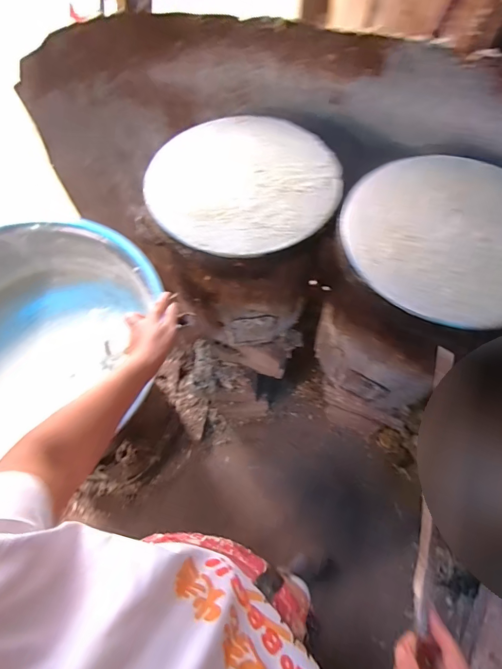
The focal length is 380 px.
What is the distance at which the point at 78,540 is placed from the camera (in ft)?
0.851

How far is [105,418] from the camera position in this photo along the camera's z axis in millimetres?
448

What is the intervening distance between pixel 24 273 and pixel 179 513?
3.053 feet

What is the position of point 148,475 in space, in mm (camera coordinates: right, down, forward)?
(-365, 502, 1353)

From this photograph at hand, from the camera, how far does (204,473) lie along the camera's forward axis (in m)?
1.365

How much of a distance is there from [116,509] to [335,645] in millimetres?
823

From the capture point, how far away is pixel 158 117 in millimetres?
1007

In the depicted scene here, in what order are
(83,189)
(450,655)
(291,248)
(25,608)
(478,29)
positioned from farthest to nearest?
(83,189)
(478,29)
(291,248)
(450,655)
(25,608)

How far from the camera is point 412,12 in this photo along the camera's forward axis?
1.134m

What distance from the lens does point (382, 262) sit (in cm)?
64.7

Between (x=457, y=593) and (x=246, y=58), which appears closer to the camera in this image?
(x=246, y=58)

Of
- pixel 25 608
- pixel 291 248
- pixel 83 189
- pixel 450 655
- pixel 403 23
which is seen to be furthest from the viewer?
pixel 403 23

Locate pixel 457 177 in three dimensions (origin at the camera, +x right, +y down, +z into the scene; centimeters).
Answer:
(39.3, -30.0, 72.6)

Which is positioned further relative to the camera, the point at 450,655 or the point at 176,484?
the point at 176,484

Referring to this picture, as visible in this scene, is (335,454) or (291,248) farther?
(335,454)

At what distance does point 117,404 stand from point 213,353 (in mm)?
707

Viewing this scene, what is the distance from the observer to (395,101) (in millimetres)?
842

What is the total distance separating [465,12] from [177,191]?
72.2cm

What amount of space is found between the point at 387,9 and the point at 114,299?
4.245 feet

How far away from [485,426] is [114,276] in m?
1.107

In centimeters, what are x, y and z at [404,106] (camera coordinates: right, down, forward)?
(34.0, -50.5, 84.3)

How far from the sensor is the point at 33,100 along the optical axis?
2.730ft

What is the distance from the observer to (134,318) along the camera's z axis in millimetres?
608
